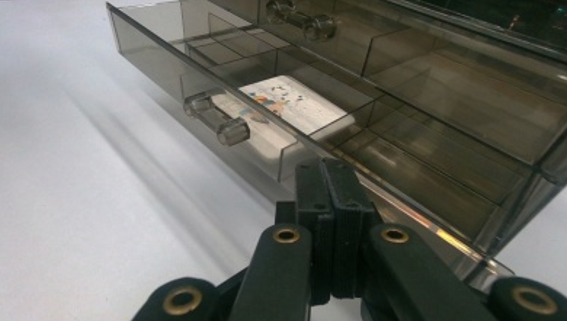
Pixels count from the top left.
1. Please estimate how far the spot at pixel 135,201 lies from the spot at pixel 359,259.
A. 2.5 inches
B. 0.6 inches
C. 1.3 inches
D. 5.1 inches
D
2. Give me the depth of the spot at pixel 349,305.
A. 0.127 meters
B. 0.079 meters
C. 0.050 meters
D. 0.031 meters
A
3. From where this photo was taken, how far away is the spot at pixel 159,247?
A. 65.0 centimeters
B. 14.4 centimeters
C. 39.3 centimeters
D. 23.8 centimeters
B
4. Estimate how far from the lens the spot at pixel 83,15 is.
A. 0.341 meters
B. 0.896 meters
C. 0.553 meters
A
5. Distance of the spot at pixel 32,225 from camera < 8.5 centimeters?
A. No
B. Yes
A
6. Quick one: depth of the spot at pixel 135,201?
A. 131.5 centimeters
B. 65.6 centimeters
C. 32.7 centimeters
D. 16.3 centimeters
D
